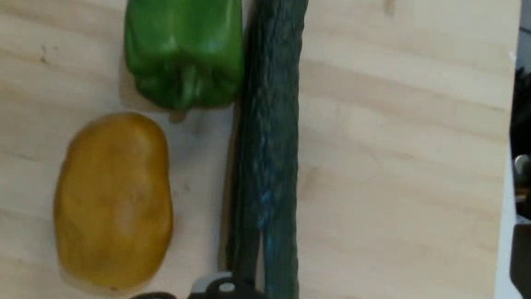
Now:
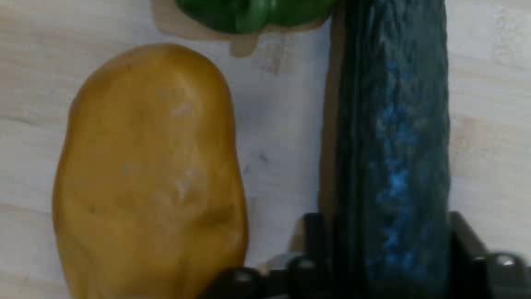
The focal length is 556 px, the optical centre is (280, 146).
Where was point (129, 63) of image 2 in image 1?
[107, 122]
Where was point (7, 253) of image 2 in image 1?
[10, 243]
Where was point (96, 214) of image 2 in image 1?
[83, 206]
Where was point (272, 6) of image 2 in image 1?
[196, 95]
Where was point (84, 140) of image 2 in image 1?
[78, 165]
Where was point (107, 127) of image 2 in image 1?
[93, 158]
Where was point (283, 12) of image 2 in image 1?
[203, 98]
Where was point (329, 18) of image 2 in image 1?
[233, 102]
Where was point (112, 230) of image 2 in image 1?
[92, 215]
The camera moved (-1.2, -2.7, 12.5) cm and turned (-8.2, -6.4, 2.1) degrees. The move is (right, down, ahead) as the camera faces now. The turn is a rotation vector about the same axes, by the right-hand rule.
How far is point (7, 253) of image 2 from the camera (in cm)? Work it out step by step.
Match in image 1: (10, 243)
Lens distortion: small
With the camera's turn undone = (10, 243) rotated by (8.2, 6.4, -2.1) degrees = (89, 168)
Shift in y = 168 - 253 = -85 px
Pixels from centre = 168 - 146 = 22 px
Depth = (focal length * move down - pixels from centre * move ahead) / shift = (556 * (-2.7) - 22 * 12.5) / (-85) = (-1501.2 - 275) / (-85) = -1776.2 / (-85) = 20.9 cm
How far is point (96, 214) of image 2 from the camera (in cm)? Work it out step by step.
Match in image 1: (83, 206)
Lens distortion: small
With the camera's turn undone = (83, 206) rotated by (8.2, 6.4, -2.1) degrees = (152, 131)
Shift in y = 131 - 214 = -83 px
Pixels from centre = 131 - 146 = -15 px
Depth = (focal length * move down - pixels from centre * move ahead) / shift = (556 * (-2.7) - (-15) * 12.5) / (-83) = (-1501.2 - (-187.5)) / (-83) = -1313.7 / (-83) = 15.8 cm
